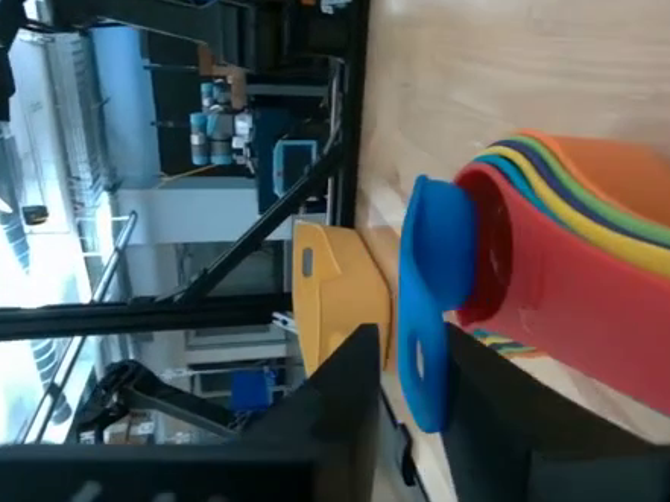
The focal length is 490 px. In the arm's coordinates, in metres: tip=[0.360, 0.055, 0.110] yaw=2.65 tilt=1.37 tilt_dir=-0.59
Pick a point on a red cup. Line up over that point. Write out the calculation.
Red cup: at (581, 309)
Spot straight below the gripper: (627, 323)
Error right in the picture ≈ -0.012 m
Error up in the picture ≈ -0.001 m
Picture right, in the arm's axes = (cos(yaw), sin(yaw)) = (cos(2.65), sin(2.65)) = (-0.882, 0.472)
Picture up, in the arm's axes = (-sin(yaw), cos(yaw)) = (-0.472, -0.882)
Move = error right × picture right + error up × picture up = -0.012 × (-0.882, 0.472) + (-0.001) × (-0.472, -0.882) = (0.011, -0.005) m
Goal = tip + move = (0.360, 0.055) + (0.011, -0.005) = (0.371, 0.050) m
Length of the move = √(0.011² + (-0.005)²) = 0.012 m
Lined up before the move (within 0.02 m)? 0.012 < 0.02, so yes
